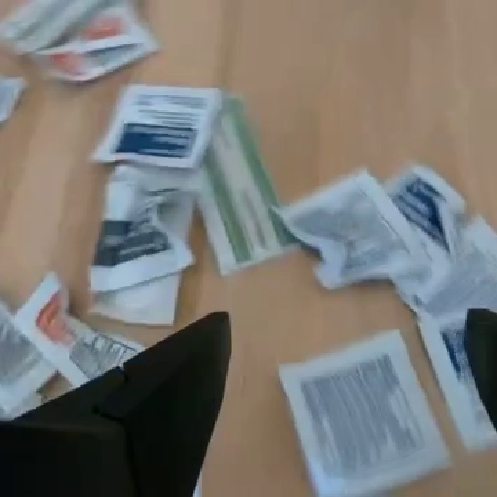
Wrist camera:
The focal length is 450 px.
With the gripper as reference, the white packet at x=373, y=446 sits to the right.
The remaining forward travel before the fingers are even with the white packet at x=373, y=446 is 3 cm.
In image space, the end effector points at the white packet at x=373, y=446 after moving down.
